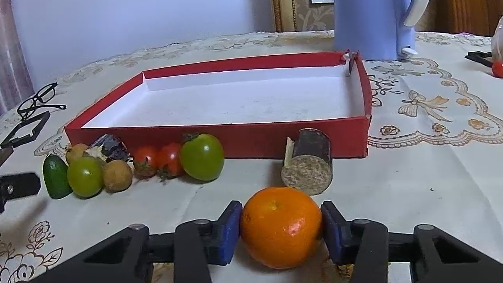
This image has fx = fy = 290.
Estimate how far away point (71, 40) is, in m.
0.980
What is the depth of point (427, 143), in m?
0.230
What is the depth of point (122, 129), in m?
0.240
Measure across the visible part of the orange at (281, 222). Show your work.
Actual size ≈ 3.8 cm
Endpoints: (271, 268), (289, 187)
Size in the image = sqrt((289 - 271)^2 + (268 - 187)^2) = 83 px
